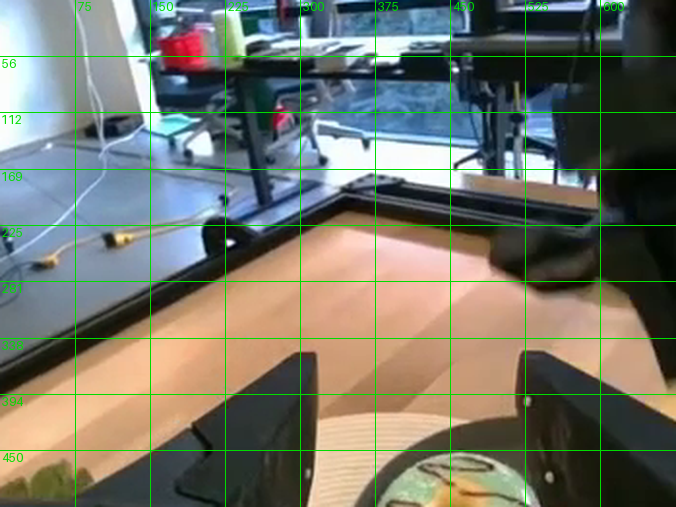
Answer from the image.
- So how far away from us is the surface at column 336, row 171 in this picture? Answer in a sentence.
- The surface at column 336, row 171 has a depth from the camera of 4.53 m.
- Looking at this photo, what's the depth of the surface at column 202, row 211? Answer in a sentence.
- From the lens, the surface at column 202, row 211 is about 4.02 m away.
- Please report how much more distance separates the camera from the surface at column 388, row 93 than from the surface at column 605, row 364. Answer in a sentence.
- Behind the surface at column 605, row 364, at a greater camera distance, sits the surface at column 388, row 93, by 4.11 m.
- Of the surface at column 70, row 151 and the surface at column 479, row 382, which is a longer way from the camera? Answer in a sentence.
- Checking the surface at column 70, row 151 against the surface at column 479, row 382, the farther from the camera turns out to be the surface at column 70, row 151.
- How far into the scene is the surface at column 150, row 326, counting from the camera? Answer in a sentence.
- The surface at column 150, row 326 appears at a camera distance of 0.61 m.
